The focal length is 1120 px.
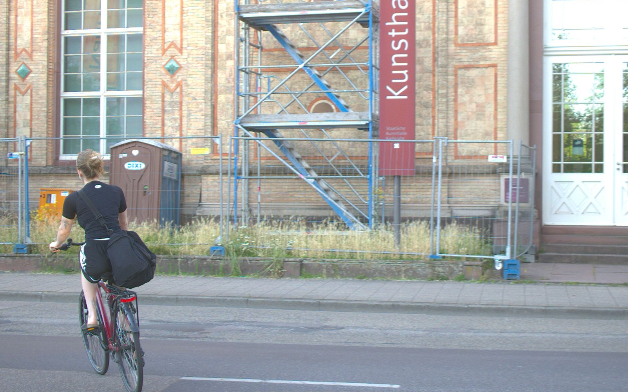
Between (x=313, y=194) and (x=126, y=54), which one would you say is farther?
(x=126, y=54)

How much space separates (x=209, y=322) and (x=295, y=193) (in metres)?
9.16

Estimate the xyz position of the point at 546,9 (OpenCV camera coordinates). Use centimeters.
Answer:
(448, -346, 2137)

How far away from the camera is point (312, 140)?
18.3 meters

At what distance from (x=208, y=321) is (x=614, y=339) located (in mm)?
4715

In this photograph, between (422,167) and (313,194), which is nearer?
(422,167)

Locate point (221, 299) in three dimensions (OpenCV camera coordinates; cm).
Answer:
(-125, 148, 1548)

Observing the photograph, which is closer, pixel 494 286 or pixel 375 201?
pixel 494 286

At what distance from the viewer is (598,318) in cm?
1452

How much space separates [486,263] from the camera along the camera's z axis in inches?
686

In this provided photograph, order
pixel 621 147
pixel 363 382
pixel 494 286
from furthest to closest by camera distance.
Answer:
1. pixel 621 147
2. pixel 494 286
3. pixel 363 382

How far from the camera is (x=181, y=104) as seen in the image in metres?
24.1

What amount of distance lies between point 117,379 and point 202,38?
15912 mm

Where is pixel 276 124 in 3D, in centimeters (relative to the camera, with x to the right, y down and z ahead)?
(-64, -122, 2045)

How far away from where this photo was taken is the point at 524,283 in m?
17.1

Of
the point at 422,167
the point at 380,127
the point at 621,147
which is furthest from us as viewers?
the point at 621,147

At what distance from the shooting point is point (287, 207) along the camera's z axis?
22.6 metres

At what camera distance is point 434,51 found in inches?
861

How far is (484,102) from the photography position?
21699mm

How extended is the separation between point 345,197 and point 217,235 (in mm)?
3533

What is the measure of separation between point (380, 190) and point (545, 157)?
10.4ft

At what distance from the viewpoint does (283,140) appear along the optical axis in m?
18.5

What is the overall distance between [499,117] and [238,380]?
13573 millimetres
